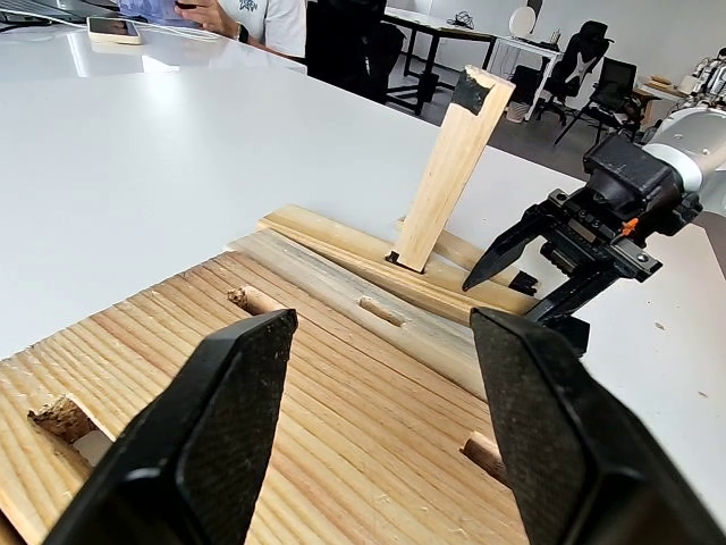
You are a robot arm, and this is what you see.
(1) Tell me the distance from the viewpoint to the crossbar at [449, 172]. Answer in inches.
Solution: 8.1 in
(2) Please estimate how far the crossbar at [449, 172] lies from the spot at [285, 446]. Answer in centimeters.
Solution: 17.0 cm
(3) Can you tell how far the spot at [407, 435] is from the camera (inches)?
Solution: 5.8 in
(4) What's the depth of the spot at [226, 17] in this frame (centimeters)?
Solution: 90.3 cm
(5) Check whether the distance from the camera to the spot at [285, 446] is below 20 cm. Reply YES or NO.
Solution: YES
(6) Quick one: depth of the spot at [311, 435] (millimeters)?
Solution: 139 mm
